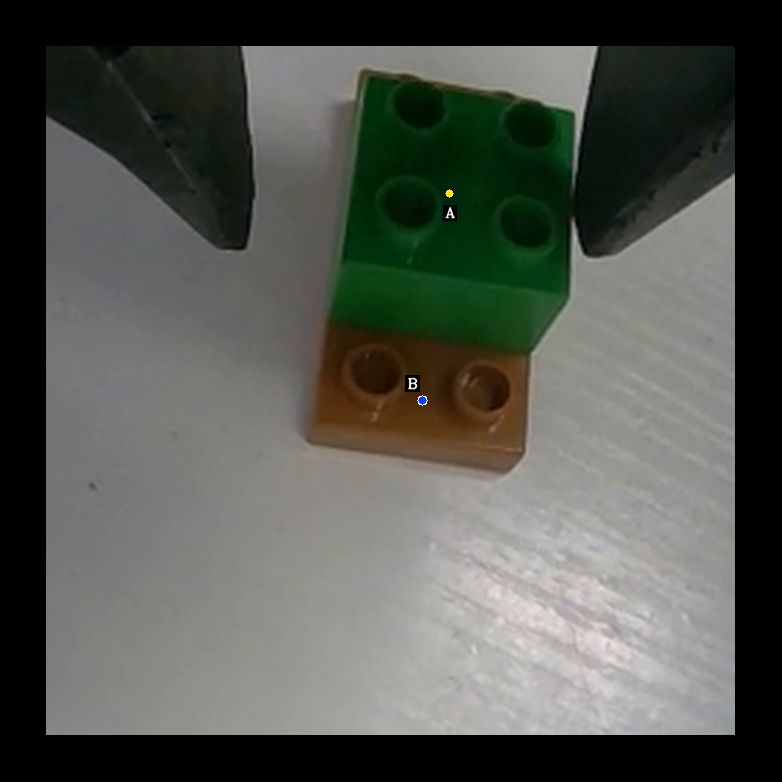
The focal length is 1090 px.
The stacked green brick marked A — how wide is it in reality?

around 3.0 centimeters

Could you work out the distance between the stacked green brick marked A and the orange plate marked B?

around 3.0 centimeters

